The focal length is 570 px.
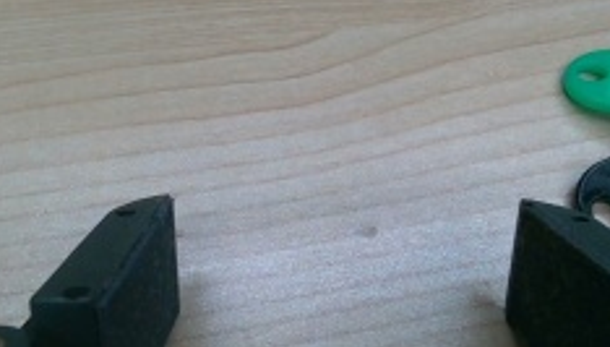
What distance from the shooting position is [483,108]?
0.440 feet

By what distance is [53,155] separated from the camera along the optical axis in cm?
12.3

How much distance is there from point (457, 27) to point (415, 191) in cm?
5.1

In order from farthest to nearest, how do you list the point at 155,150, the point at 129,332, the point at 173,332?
the point at 155,150
the point at 173,332
the point at 129,332

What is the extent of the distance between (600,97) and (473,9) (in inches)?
1.59

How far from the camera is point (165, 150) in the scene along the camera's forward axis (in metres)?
0.125

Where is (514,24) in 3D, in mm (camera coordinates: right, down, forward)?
(54, -38, 149)

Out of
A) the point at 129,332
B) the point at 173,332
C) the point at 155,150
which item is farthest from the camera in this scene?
the point at 155,150

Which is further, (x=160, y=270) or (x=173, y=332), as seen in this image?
(x=173, y=332)

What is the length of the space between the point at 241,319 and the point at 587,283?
0.060 meters

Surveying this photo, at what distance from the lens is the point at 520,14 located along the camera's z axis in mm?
151

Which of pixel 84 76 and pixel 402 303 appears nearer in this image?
pixel 402 303

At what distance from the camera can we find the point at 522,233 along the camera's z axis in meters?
0.090

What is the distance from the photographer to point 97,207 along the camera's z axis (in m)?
0.117

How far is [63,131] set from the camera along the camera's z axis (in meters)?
0.126

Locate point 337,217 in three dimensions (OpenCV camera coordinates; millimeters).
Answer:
(7, 9, 117)

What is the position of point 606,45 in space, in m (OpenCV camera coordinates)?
(0.076, -0.032, 0.146)

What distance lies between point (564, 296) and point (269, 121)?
73 mm

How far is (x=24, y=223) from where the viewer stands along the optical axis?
11.4 centimetres

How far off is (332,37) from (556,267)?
0.085m

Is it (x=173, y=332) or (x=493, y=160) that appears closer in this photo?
(x=173, y=332)

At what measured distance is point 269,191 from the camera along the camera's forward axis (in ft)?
0.394
